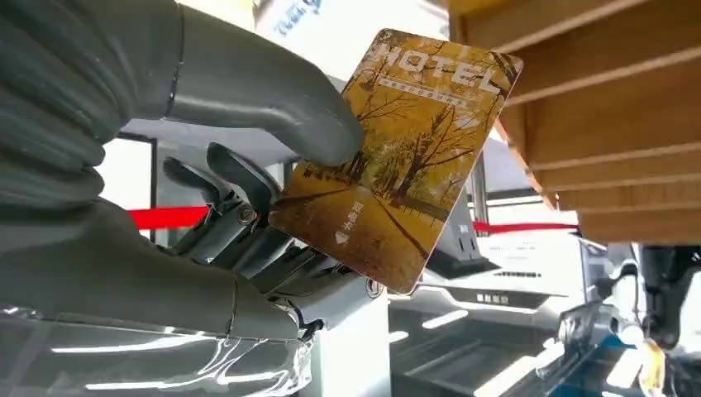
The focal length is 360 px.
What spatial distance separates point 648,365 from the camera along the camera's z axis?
5.246 feet

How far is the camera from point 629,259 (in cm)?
159.0

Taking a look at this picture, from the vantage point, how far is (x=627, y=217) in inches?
8.64

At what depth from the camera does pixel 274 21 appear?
186mm

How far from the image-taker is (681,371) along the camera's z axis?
5.314 ft

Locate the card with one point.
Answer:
(396,157)
